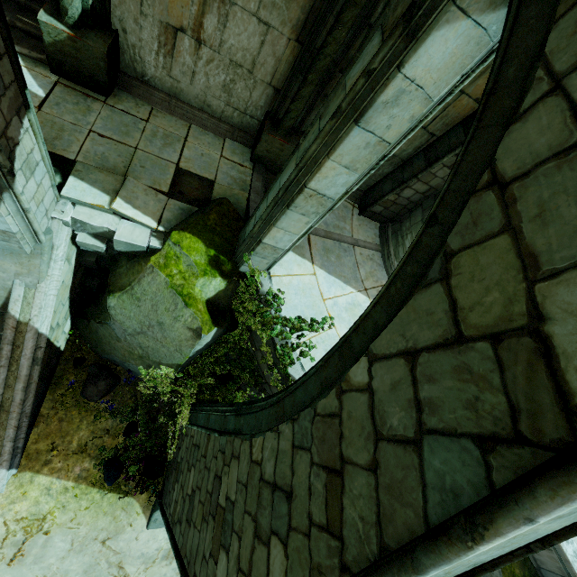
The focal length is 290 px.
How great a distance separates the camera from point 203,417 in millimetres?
5316

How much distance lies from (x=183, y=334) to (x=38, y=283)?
2.59 metres

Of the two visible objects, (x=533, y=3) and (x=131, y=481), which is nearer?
(x=533, y=3)

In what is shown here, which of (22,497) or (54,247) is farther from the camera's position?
(22,497)

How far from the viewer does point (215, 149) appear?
22.1 ft

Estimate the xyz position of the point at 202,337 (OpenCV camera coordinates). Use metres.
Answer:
(-1.68, 0.96, 5.64)

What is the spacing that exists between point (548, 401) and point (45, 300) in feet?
22.2

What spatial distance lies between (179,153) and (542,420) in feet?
23.0

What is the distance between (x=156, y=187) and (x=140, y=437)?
578cm

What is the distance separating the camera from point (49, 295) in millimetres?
5270

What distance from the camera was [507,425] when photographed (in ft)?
3.42

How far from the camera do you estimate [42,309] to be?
5.20m

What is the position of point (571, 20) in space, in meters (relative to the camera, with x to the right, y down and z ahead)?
(1.18, -1.12, 1.20)

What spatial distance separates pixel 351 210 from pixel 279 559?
7.85 m

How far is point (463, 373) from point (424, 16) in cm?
265

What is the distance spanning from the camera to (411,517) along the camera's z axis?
1.28m

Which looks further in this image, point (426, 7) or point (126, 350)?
point (126, 350)

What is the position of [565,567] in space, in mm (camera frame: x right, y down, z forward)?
(7368, 7416, 7668)

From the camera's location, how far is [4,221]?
392 cm

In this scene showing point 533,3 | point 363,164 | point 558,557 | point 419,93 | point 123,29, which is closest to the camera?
point 533,3

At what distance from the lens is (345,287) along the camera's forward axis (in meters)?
7.28

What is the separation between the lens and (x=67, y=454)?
6.39 meters

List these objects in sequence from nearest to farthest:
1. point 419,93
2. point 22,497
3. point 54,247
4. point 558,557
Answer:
point 419,93 < point 54,247 < point 22,497 < point 558,557
